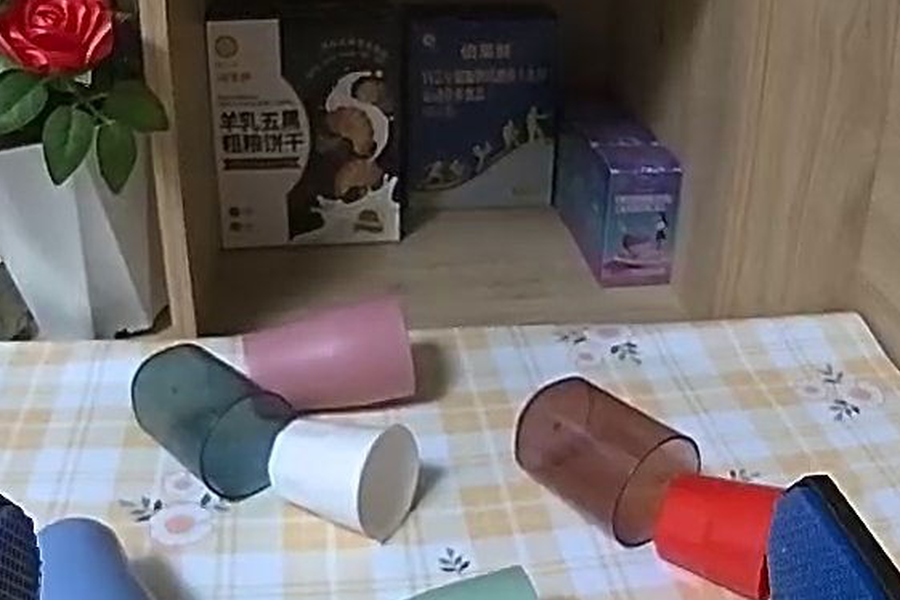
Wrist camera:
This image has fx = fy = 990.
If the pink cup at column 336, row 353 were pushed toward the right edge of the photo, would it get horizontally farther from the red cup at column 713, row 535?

No.

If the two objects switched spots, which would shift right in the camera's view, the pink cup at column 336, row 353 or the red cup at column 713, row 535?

The pink cup.

